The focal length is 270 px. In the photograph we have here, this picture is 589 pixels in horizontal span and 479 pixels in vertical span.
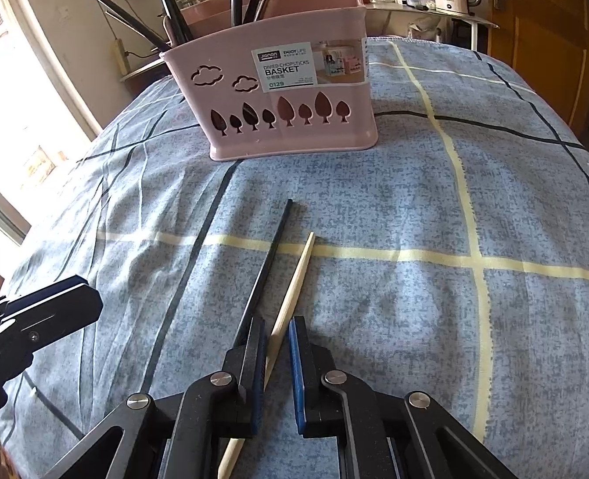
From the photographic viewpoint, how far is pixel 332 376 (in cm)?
7.7

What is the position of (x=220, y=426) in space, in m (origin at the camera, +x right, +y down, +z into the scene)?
(-0.020, 0.052, 0.060)

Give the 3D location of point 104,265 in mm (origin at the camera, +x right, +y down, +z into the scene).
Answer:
(-151, 18, 176)

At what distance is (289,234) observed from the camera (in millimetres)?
159

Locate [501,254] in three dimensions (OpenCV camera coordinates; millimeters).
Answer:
(117, 6, 120)

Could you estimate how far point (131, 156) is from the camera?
27.7cm

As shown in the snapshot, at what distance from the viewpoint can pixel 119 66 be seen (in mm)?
1025

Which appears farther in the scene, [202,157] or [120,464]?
[202,157]

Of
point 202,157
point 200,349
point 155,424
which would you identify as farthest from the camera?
point 202,157

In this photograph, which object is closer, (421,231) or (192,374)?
(192,374)

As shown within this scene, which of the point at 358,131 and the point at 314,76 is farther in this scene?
the point at 358,131

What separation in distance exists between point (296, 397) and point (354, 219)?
0.352 feet

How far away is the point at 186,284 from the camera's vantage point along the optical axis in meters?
0.152

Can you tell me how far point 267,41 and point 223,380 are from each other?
0.597 ft

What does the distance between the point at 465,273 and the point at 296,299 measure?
0.090 metres

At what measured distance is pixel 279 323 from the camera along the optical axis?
12.5cm

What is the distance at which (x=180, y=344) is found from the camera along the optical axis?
12.9 cm

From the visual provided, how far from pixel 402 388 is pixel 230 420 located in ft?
0.248

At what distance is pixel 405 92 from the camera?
9.47 inches

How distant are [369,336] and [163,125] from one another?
0.343 m

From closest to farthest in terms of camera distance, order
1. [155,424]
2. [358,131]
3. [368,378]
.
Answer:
[155,424] → [368,378] → [358,131]

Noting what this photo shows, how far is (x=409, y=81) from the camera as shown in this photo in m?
0.258

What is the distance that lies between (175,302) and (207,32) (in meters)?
0.207
